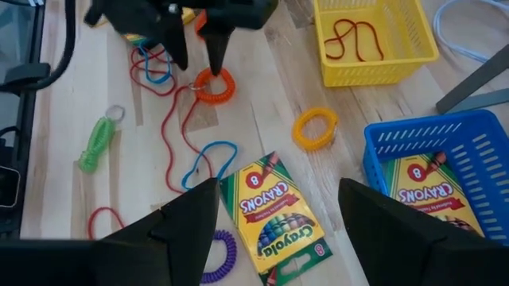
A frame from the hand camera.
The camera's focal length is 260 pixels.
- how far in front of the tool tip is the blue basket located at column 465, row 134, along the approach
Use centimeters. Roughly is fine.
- Something like 13 cm.
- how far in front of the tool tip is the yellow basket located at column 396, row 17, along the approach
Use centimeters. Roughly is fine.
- Something like 26 cm.
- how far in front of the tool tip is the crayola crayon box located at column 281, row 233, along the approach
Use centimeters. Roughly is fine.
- Something like 10 cm.
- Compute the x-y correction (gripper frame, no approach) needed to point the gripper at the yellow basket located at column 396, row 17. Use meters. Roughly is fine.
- Aligning the claw with the yellow basket located at column 396, row 17 in the gripper frame takes 0.17 m right and 0.09 m up.
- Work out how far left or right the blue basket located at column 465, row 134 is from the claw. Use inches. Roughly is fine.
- My estimate is 7 in right.
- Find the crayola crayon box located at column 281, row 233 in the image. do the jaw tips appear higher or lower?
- The jaw tips are higher in the image.
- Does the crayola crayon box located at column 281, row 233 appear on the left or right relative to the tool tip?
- Right!
